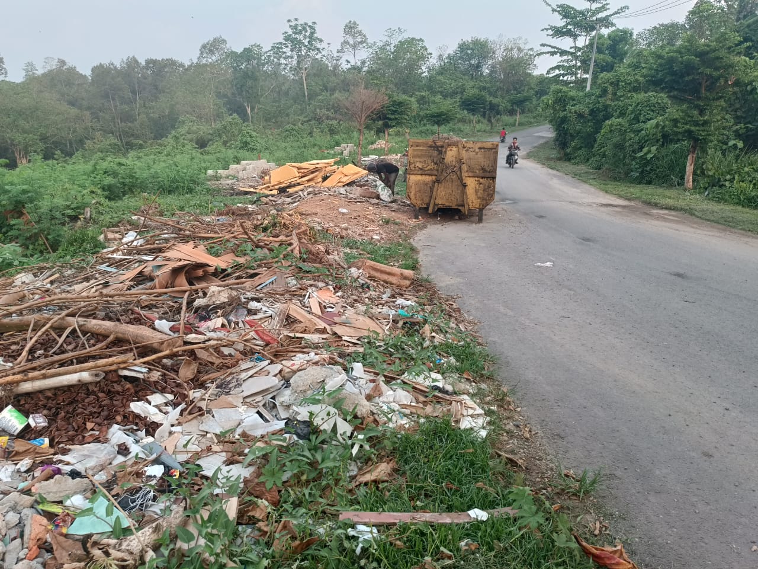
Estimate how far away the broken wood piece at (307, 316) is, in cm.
493.8
